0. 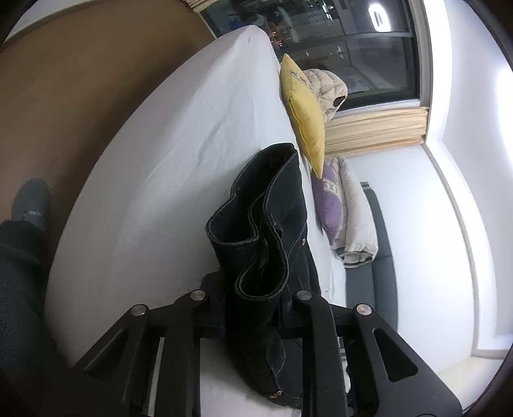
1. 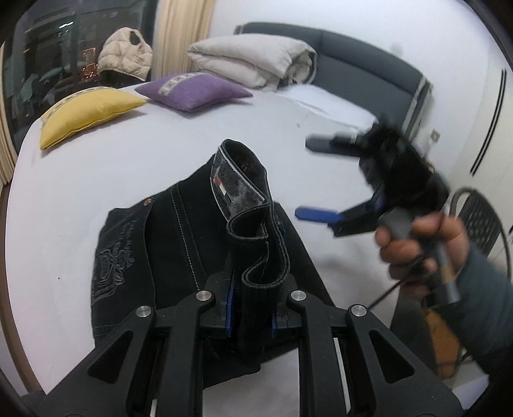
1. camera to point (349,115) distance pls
In camera coordinates, point (349,115) has a depth of 120 centimetres.
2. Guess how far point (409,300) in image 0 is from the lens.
The camera is separated from point (409,300) in image 0 by 157 centimetres.
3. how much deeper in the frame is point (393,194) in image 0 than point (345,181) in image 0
Seen from the camera, point (393,194) in image 0 lies further off than point (345,181) in image 0 by about 44 centimetres.
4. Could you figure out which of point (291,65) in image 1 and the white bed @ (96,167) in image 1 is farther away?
Measured from the camera, the farther of point (291,65) in image 1 and the white bed @ (96,167) in image 1 is point (291,65) in image 1.
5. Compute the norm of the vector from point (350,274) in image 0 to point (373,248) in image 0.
Point (350,274) in image 0 and point (373,248) in image 0 sit about 41 centimetres from each other.
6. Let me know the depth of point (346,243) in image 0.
In camera coordinates, point (346,243) in image 0 has a depth of 162 centimetres.
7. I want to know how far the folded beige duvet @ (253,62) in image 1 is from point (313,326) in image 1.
Measured point to point, the folded beige duvet @ (253,62) in image 1 and point (313,326) in image 1 are 164 centimetres apart.
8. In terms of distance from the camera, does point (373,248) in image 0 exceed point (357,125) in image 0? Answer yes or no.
no
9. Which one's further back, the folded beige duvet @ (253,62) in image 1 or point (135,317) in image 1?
Of the two, the folded beige duvet @ (253,62) in image 1 and point (135,317) in image 1, the farther is the folded beige duvet @ (253,62) in image 1.
